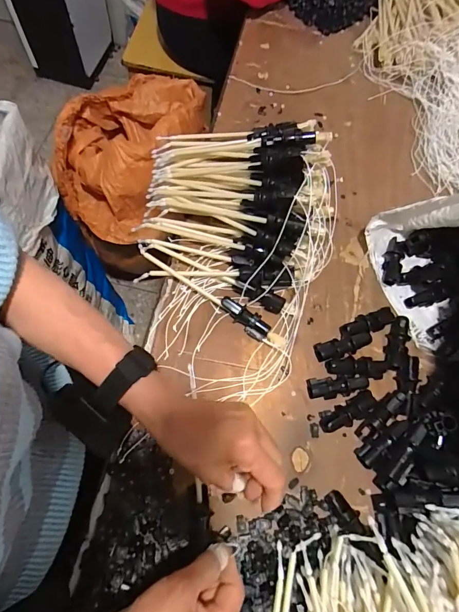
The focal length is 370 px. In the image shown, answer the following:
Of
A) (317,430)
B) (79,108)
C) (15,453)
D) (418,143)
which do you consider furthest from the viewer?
(79,108)

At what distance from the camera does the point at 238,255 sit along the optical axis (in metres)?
0.463

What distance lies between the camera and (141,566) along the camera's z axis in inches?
13.54

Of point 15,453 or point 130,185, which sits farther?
point 130,185

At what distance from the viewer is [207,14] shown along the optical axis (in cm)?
73.4

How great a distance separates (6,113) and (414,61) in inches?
26.33

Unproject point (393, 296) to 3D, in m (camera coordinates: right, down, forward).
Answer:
(0.214, -0.013, 0.499)

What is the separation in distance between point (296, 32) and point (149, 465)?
765 millimetres

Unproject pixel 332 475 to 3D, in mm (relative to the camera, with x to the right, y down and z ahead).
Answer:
(109, 183, 408)

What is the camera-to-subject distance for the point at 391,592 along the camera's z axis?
0.325 metres

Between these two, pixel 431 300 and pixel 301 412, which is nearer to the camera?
pixel 301 412

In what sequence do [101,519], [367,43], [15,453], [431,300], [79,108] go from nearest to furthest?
[15,453] < [101,519] < [431,300] < [367,43] < [79,108]

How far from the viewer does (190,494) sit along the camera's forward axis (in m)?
0.379

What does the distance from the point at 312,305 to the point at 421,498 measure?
22.8 centimetres

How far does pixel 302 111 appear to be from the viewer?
1.970 ft

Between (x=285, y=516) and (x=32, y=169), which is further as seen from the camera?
(x=32, y=169)

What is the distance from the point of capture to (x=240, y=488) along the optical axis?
1.090 feet

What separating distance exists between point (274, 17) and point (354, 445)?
0.752 meters

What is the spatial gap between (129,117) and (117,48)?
3.150ft

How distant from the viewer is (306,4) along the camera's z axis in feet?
2.248

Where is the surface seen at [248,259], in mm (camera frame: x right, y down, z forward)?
(21, -58, 465)

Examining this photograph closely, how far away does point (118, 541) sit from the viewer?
34.9 cm

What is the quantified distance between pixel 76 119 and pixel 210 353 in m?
0.654
